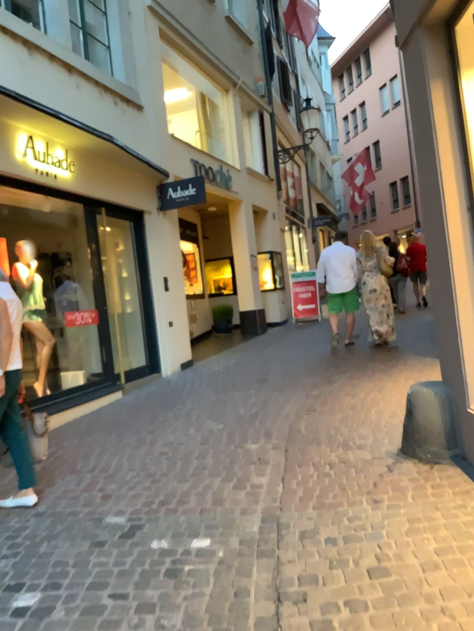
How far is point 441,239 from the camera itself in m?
3.24

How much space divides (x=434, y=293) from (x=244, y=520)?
5.97 feet

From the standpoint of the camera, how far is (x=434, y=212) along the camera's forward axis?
3.20 meters

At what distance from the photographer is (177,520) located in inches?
116

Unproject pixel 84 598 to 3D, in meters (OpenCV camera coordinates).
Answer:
(-0.65, 1.24, 2.26)

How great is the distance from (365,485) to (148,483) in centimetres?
141

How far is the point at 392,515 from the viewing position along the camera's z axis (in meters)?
2.72

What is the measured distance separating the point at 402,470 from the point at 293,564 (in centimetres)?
115

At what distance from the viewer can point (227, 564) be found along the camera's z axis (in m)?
2.46

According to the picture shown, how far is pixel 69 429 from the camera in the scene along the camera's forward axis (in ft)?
16.4

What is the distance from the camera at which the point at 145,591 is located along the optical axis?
229 centimetres

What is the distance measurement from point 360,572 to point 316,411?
8.43 ft

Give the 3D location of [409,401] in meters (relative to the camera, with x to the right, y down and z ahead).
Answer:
(1.14, 0.61, 3.47)

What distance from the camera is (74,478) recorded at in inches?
147

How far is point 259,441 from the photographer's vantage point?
4195mm

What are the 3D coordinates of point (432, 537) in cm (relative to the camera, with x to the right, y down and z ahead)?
(91, 107, 247)
